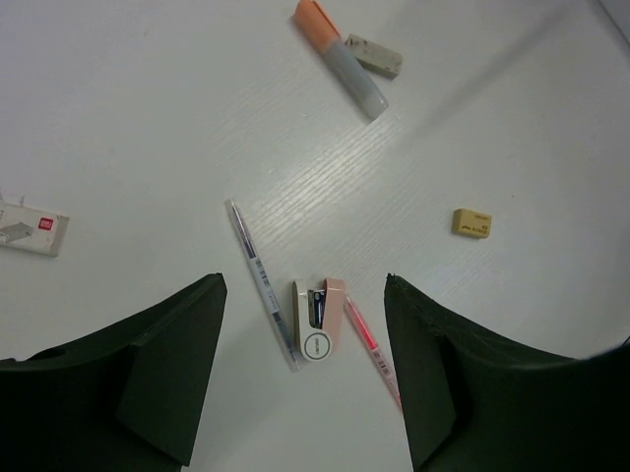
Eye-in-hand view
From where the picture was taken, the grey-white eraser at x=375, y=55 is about 34.8 cm away.
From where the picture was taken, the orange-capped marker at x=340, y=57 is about 33.5 cm away.
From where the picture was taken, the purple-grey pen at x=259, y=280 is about 31.9 cm away.
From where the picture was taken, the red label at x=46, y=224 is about 27.7 cm away.
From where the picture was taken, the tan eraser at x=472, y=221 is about 35.7 cm away.
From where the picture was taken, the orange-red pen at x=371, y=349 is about 33.6 cm away.
